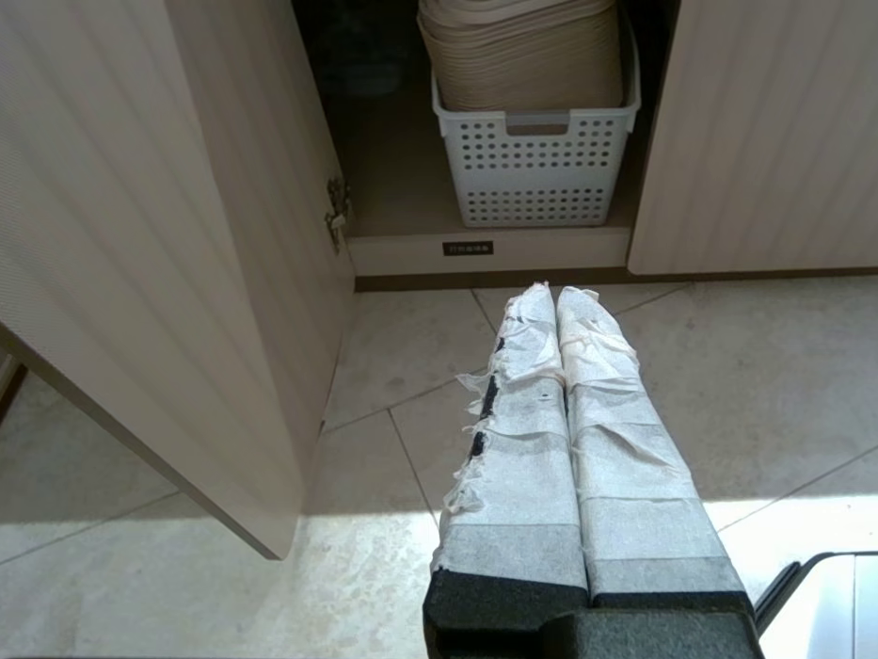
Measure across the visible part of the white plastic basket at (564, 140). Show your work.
Actual span ≈ 23.9 cm
Opposite edges: (449, 159), (631, 130)
Span in the image = √((631 − 449)² + (159 − 130)²) = 184 px
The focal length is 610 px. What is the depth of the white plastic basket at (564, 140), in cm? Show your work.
Distance = focal length × actual span / span in the image = 610 × 23.9 / 184 = 79.2 cm
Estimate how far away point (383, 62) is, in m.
1.141
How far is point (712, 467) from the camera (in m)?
0.777
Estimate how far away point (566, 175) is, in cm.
83.9
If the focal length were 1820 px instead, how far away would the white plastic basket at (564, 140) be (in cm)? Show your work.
Distance = focal length × actual span / span in the image = 1820 × 23.9 / 184 = 236.4 cm
